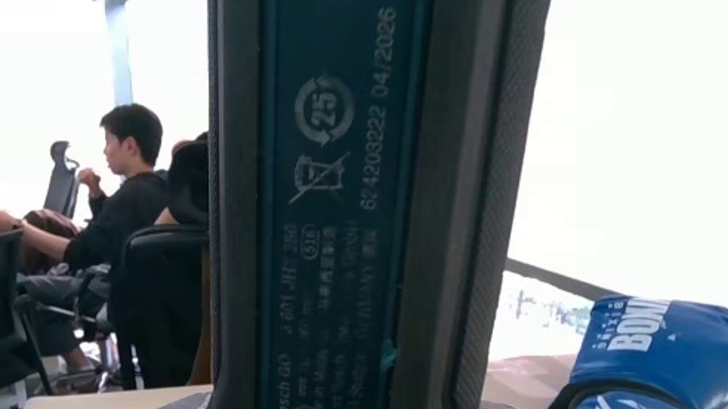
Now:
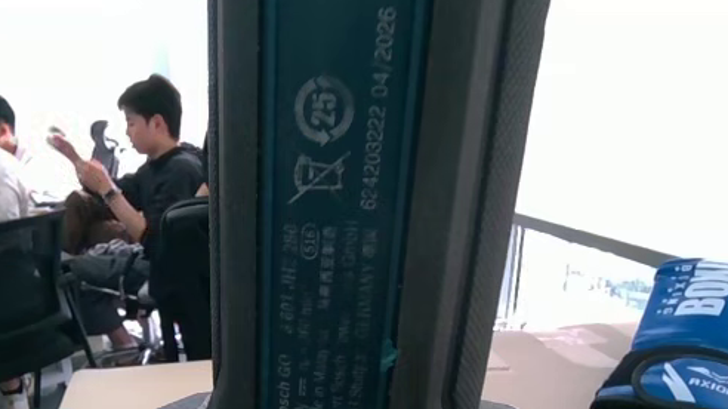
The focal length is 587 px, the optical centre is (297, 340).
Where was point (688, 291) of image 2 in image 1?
[620, 327]
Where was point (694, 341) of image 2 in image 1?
[625, 375]
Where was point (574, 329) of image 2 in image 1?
[519, 360]
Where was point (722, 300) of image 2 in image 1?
[650, 336]
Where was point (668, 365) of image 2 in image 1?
[600, 397]
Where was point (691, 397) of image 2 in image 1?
out of view
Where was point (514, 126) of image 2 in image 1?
on the gripper
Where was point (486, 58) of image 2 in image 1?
on the gripper
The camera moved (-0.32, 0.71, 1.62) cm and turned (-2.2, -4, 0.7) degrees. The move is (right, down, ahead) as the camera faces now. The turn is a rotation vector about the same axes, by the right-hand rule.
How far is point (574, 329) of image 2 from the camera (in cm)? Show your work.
In image 1: (519, 360)
Lens distortion: small
Without the rotation = (519, 360) rotated by (2.2, 4, -0.7) degrees = (567, 335)
Shift in x = 567 - 574 = -7 px, too small to triangulate
Depth by eye ≈ 74.0 cm
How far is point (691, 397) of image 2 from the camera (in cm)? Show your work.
In image 1: out of view, so can't triangulate
Depth by eye ≈ 48.0 cm
